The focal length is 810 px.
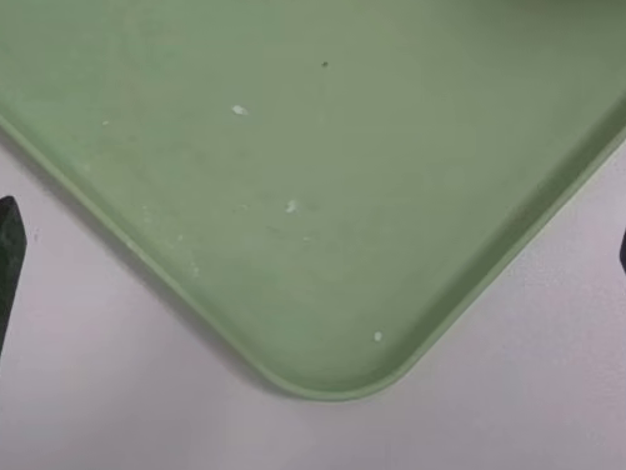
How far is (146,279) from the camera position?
0.883 ft

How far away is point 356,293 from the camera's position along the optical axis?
267 millimetres

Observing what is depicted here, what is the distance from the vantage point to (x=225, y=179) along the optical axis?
0.268m

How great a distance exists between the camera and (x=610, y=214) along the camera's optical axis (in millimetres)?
272

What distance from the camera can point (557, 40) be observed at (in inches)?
10.75

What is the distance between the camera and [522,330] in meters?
0.270

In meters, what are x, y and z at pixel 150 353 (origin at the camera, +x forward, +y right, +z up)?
(0.268, -0.055, -0.040)

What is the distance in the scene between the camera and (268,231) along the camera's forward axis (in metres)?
0.268

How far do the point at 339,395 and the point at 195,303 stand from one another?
0.182 feet

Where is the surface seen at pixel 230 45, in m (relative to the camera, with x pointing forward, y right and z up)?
(0.271, -0.028, 0.063)

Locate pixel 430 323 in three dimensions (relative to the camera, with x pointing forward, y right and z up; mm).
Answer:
(266, 38, -29)

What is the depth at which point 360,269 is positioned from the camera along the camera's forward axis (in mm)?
268

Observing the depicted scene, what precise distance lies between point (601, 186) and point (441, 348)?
75 mm

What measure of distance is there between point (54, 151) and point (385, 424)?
143 mm

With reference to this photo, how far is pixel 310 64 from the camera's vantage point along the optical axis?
27.1cm

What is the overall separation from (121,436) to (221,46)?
135mm

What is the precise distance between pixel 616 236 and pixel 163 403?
16.0cm

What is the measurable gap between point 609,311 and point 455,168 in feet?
0.227
